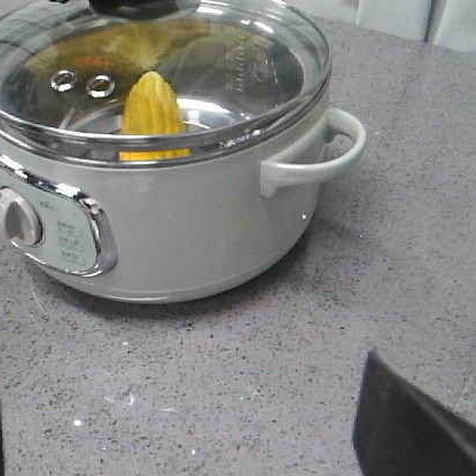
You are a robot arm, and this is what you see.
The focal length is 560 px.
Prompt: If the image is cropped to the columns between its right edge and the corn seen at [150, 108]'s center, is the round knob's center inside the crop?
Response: no

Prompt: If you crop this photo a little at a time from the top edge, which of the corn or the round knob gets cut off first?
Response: the corn

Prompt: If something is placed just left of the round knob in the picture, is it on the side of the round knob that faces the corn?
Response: no

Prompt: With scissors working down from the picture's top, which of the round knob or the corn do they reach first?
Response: the corn

